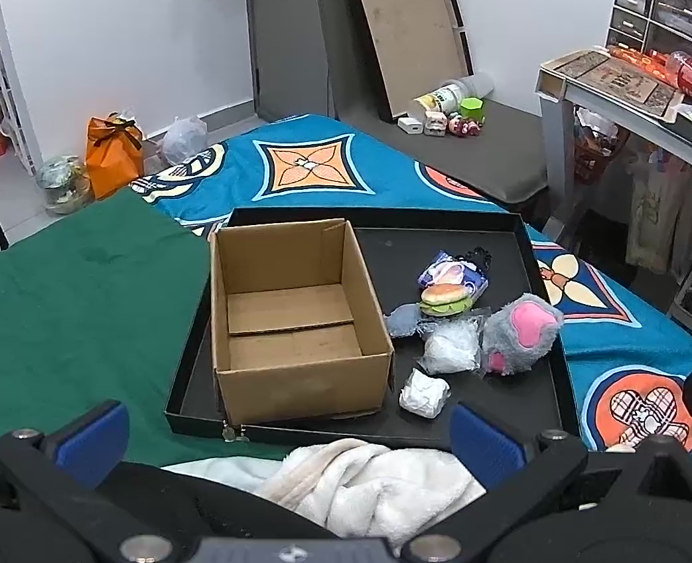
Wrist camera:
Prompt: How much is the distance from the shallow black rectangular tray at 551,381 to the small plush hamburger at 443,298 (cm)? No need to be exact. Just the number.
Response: 16

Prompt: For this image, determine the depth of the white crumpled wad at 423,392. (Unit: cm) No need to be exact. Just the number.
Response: 48

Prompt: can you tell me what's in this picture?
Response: a robot gripper's view of a table with a black tray holding a cardboard box, a burger-shaped toy, a grey and pink fuzzy item and some crumpled white things, with more clutter around the room.

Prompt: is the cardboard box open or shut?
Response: it's open at the top.

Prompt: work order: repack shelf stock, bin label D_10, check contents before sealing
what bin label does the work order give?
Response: D_10

